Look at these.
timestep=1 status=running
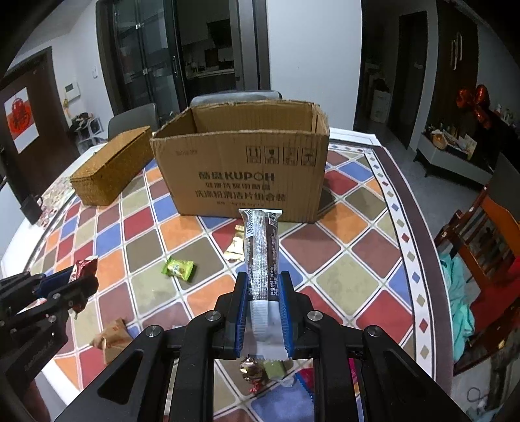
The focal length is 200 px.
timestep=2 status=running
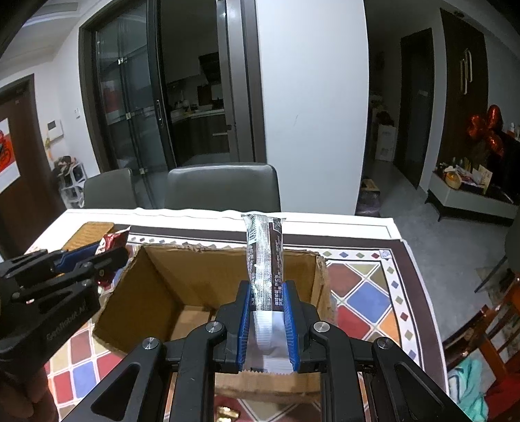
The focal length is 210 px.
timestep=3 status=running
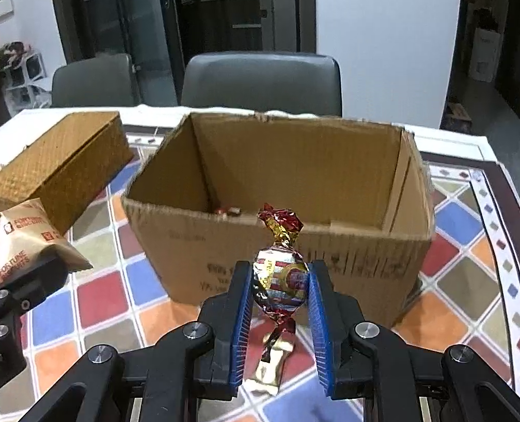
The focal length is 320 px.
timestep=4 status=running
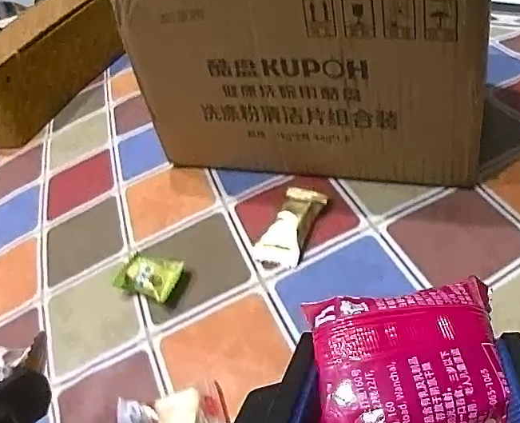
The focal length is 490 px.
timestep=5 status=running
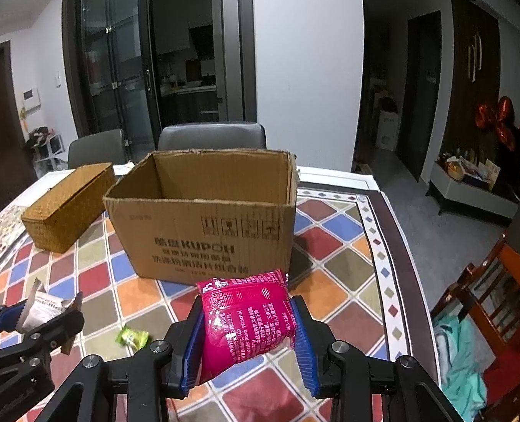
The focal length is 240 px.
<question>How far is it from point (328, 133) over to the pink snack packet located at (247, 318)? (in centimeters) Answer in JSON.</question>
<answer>{"answer_cm": 139}</answer>
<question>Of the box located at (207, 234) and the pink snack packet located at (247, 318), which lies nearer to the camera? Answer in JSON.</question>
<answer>{"answer": "pink snack packet"}</answer>
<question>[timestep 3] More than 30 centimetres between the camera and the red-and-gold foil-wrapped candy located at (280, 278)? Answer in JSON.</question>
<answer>{"answer": false}</answer>
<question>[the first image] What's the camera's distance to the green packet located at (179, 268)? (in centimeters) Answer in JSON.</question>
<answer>{"answer_cm": 25}</answer>
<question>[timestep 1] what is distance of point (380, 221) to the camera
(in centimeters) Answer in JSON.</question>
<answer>{"answer_cm": 30}</answer>
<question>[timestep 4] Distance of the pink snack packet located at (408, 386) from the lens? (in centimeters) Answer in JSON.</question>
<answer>{"answer_cm": 9}</answer>
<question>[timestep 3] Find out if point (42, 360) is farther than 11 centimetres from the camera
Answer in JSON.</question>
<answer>{"answer": true}</answer>
